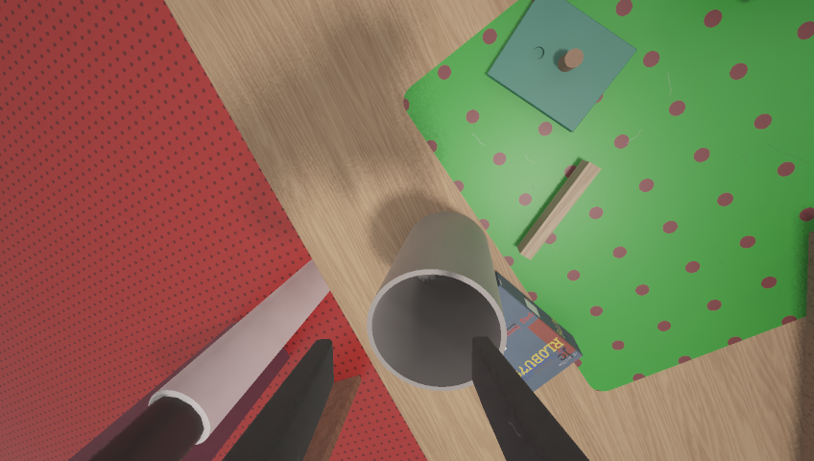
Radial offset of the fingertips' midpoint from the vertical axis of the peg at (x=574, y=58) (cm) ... 16 centimeters
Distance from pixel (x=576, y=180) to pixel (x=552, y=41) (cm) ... 11 centimeters
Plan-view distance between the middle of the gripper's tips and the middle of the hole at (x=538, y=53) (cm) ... 16 centimeters
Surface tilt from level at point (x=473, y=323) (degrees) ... 90 degrees
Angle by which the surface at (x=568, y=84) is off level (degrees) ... 0 degrees
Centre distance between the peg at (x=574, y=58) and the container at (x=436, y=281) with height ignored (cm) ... 18 centimeters
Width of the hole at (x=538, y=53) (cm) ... 1 centimeter
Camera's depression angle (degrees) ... 70 degrees
